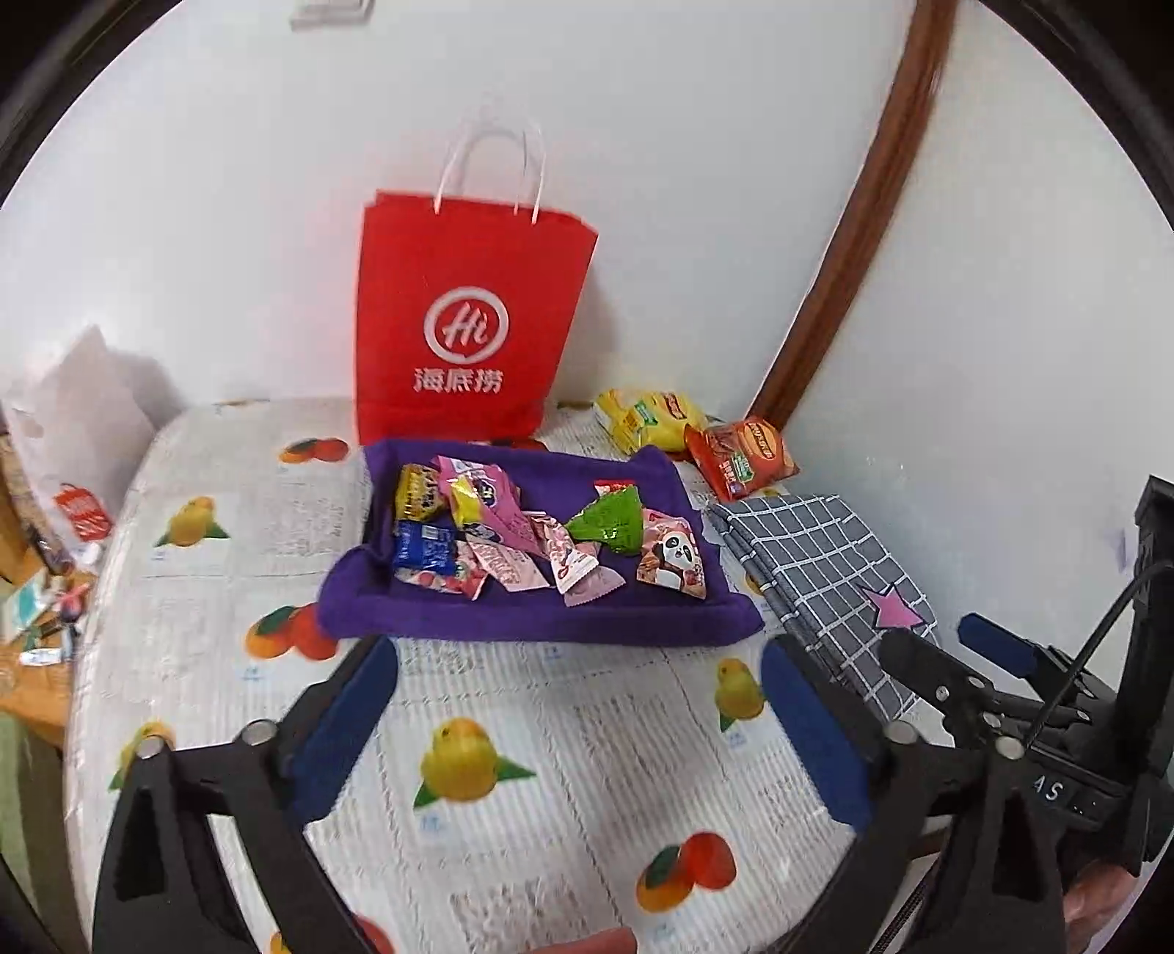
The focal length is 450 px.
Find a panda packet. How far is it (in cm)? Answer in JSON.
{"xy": [672, 562], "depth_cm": 40.5}
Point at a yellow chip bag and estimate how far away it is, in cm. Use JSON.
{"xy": [646, 420], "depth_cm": 57.8}
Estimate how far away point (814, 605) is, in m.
0.424
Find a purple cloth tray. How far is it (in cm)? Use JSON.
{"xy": [529, 624], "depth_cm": 33.8}
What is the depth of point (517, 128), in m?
0.357
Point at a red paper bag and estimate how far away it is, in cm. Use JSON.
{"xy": [467, 323], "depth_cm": 40.9}
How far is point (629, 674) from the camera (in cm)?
35.0
